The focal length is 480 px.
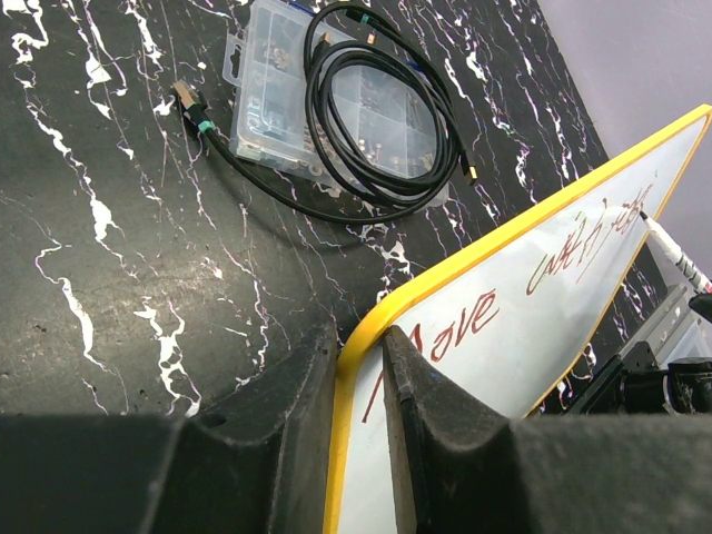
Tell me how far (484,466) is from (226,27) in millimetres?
449

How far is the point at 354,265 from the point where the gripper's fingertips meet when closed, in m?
0.273

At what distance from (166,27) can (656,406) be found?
0.633 m

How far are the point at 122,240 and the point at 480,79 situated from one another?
1.555 feet

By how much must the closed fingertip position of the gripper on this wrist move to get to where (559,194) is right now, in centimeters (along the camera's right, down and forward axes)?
(8.6, -5.0, 5.3)

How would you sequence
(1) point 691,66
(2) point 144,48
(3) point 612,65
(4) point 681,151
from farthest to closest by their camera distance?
(3) point 612,65
(1) point 691,66
(2) point 144,48
(4) point 681,151

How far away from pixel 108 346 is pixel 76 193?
4.03 inches

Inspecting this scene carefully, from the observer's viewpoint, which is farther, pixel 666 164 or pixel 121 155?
pixel 121 155

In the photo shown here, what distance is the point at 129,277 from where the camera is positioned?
318 mm

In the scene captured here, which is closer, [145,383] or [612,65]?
[145,383]

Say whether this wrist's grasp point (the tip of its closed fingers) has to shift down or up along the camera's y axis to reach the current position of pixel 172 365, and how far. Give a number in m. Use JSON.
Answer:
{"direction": "down", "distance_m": 0.046}

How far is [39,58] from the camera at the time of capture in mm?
322

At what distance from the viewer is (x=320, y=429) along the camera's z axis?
10.2 cm

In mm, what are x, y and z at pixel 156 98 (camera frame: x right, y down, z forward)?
(-149, -126, 360)

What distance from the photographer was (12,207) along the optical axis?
292 millimetres

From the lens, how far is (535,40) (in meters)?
0.712

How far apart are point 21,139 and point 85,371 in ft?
0.496

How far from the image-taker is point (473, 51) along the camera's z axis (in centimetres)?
61.1

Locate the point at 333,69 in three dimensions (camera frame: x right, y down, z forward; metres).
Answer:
(-0.018, -0.159, 0.389)

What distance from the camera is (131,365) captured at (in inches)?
12.02

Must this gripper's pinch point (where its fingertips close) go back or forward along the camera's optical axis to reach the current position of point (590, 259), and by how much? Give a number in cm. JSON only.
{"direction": "forward", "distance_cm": 13.4}

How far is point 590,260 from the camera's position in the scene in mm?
284

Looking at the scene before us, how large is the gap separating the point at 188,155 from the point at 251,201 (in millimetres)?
58

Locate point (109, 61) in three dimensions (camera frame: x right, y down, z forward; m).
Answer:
(-0.178, -0.148, 0.349)

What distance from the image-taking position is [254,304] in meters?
0.362

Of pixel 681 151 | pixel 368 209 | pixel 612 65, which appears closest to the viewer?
pixel 681 151
